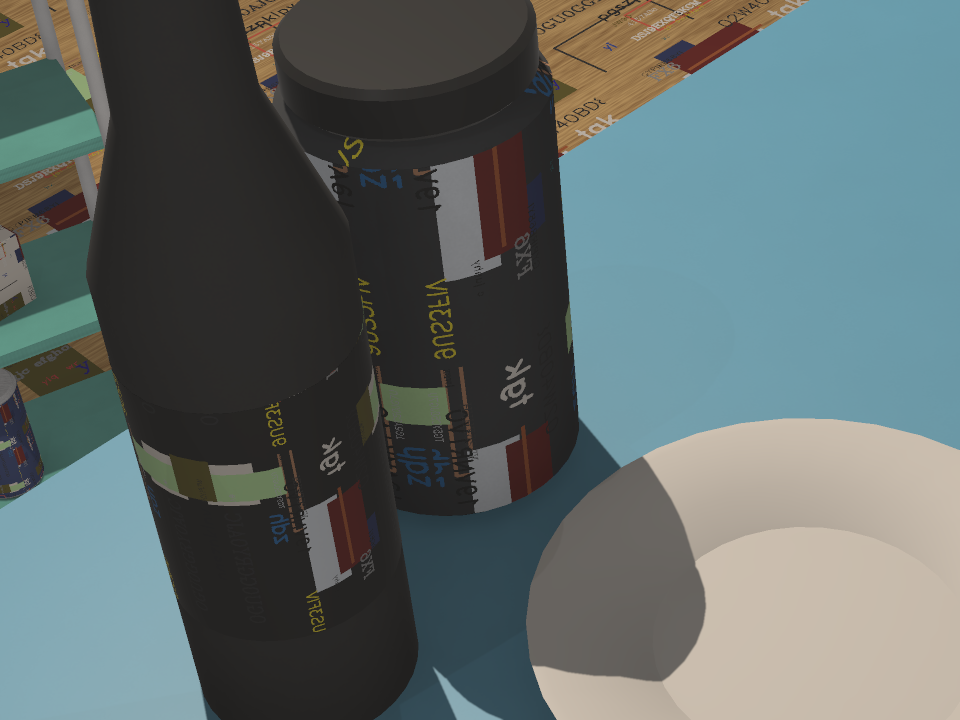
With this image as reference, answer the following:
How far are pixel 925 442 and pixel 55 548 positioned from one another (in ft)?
0.830

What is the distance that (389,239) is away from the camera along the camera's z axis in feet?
1.591

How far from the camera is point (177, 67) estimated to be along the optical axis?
0.383m

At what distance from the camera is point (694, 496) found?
0.537 metres

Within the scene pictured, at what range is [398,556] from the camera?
0.487 m

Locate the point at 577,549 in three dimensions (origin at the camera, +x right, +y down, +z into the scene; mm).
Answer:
(27, 52, 521)

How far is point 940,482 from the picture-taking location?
1.738 ft

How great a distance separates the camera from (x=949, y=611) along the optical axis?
505 millimetres

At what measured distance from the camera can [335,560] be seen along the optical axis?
460mm

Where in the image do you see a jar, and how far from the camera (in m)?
[446,232], 0.484 m

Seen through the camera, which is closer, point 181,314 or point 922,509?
point 181,314

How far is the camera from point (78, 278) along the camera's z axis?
1.843 metres

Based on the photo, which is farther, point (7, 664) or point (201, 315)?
point (7, 664)

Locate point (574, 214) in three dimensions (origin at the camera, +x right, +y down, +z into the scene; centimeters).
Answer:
(3.3, -5.1, 66.4)

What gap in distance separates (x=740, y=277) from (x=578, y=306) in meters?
0.055

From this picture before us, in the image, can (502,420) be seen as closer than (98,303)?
No

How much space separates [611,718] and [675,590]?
0.178ft

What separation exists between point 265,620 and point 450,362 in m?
0.089
